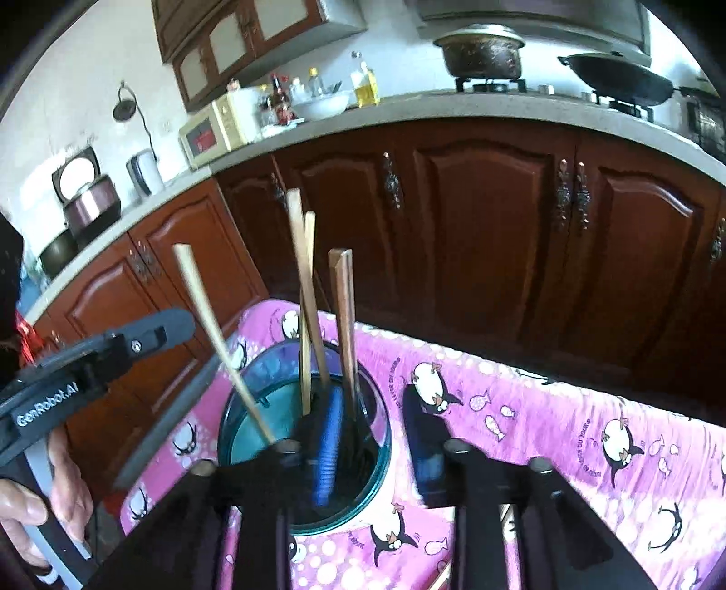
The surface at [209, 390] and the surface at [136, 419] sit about 35.8 inches from each other.
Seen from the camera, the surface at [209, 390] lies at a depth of 13.8 inches.
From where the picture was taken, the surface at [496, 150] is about 17.1 inches away.
